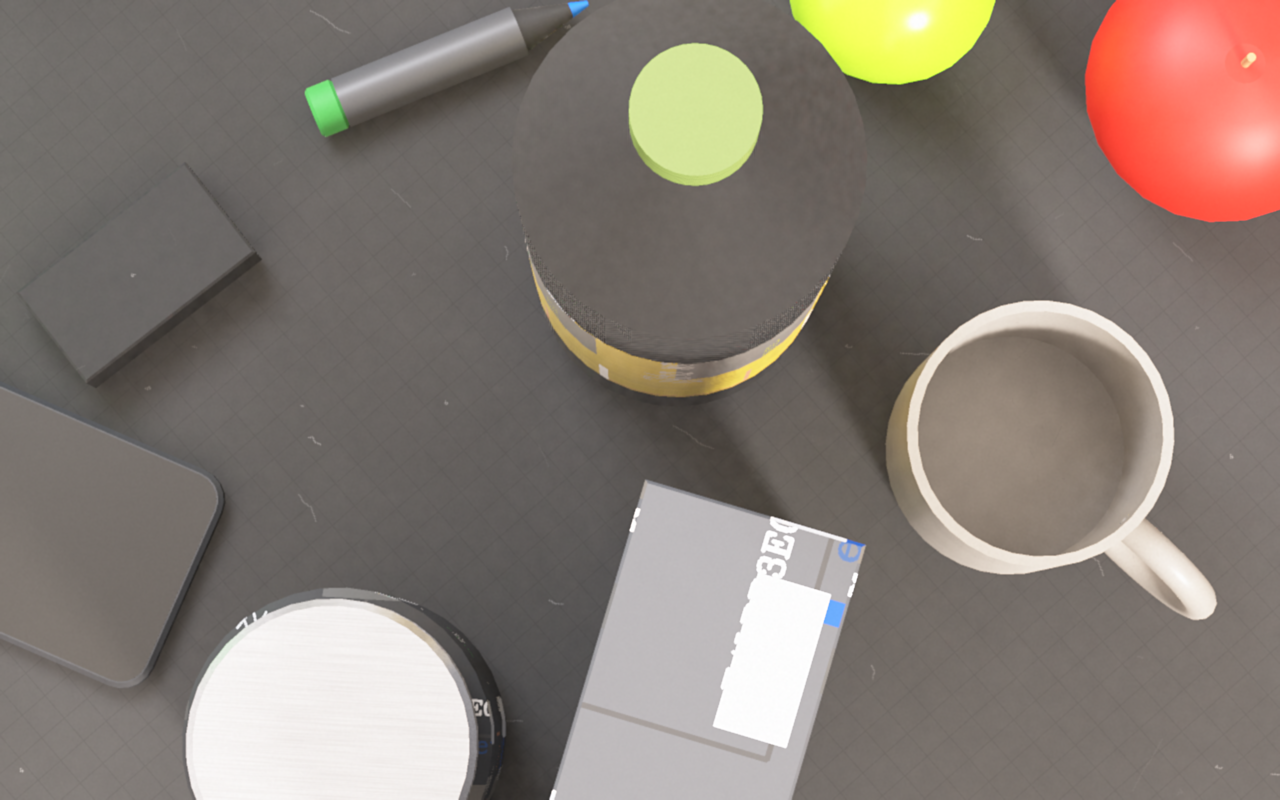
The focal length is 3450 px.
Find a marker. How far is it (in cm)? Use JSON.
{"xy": [434, 65], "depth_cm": 107.3}
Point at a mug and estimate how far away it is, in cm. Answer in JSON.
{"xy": [1041, 450], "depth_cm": 107.7}
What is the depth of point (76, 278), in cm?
106.3
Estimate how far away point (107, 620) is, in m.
1.068
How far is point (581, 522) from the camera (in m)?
1.079
